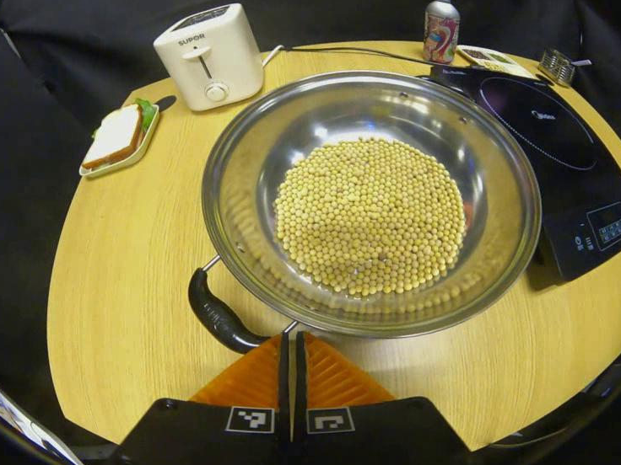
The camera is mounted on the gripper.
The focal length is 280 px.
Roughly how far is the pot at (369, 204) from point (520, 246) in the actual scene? 0.137 m
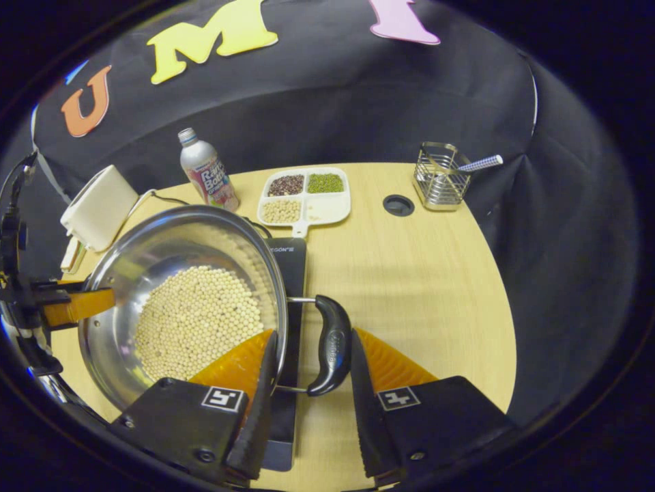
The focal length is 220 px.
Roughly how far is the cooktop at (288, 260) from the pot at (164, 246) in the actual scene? 0.155 m
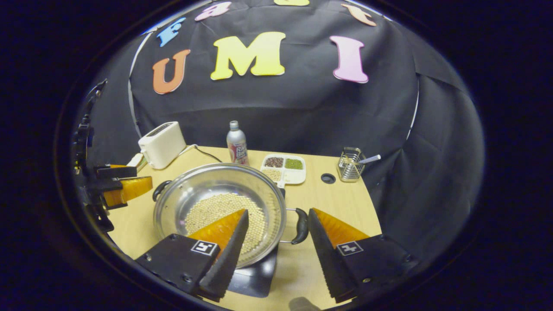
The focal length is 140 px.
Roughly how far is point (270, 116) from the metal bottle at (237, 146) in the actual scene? 0.279 m
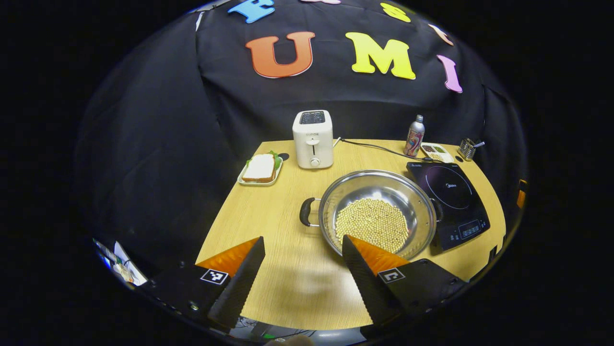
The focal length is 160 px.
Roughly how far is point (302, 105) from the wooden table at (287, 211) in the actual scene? 0.550 m
